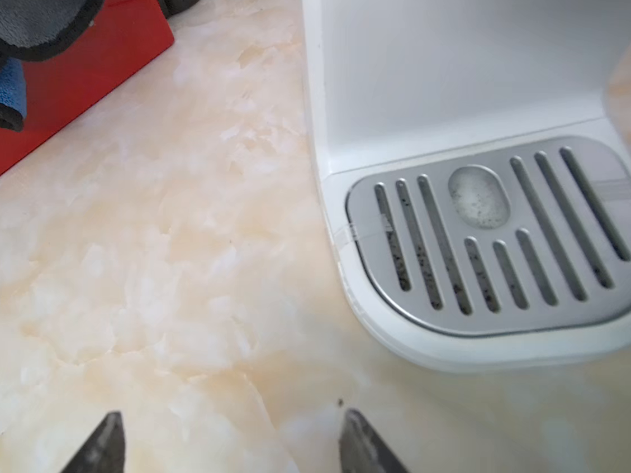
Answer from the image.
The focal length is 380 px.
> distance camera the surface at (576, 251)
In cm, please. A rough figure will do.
16 cm
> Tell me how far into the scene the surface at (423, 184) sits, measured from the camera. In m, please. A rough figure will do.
0.18 m
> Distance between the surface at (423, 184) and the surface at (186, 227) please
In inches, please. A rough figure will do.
5 in
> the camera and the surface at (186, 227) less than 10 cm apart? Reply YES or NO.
NO
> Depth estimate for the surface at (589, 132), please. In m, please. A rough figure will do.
0.18 m
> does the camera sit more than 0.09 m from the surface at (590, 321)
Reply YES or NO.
YES
